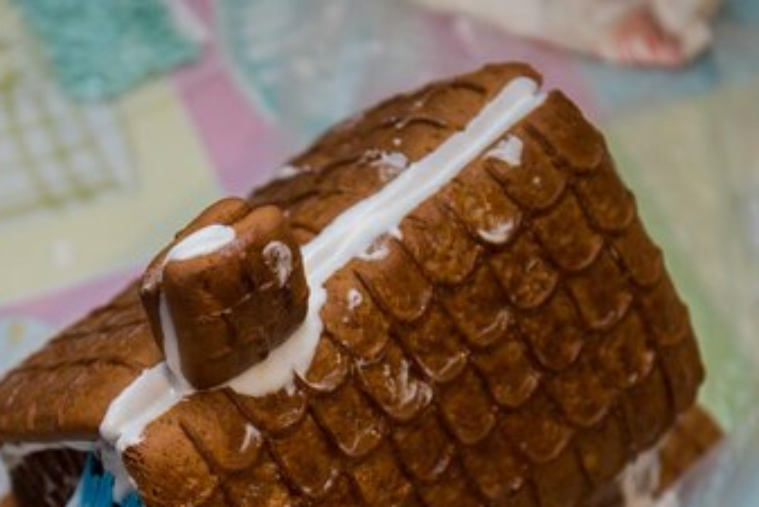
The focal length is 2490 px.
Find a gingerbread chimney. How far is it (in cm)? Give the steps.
Position in the image: (226, 291)
Edges: (181, 377), (271, 206)
Size in the image = sqrt((271 - 181)**2 + (377 - 206)**2) = 193 px
Physical size ~ 4.1 cm
Depth = focal length * physical size / size in the image = 2490 * 4.1 / 193 = 52.9 cm
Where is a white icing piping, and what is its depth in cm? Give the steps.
Position in the image: (325, 264)
Edges: (113, 449), (537, 84)
Size in the image = sqrt((537 - 113)**2 + (449 - 84)**2) = 559 px
Physical size ~ 12.7 cm
Depth = focal length * physical size / size in the image = 2490 * 12.7 / 559 = 56.6 cm
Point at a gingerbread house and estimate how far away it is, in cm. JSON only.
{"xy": [345, 458], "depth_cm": 55.6}
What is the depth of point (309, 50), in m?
0.778
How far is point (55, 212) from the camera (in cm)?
74.2
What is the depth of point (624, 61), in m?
0.766
